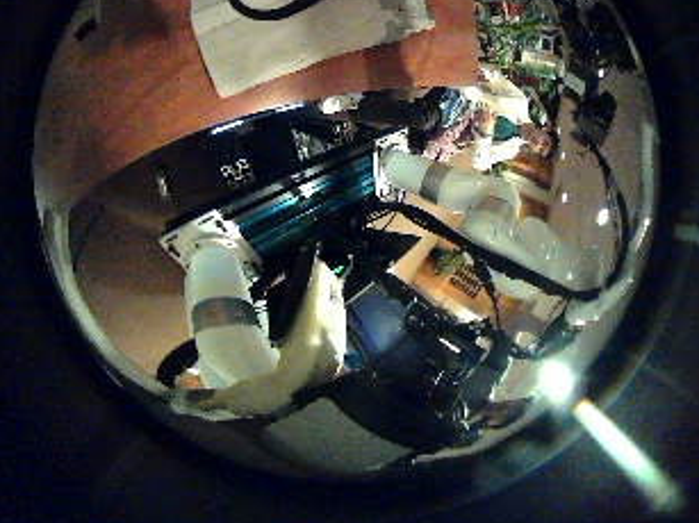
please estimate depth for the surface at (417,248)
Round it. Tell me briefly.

360cm from the camera.

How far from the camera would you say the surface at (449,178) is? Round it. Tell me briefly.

Around 28cm.

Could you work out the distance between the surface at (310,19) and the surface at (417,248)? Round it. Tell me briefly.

Somewhere around 383cm.

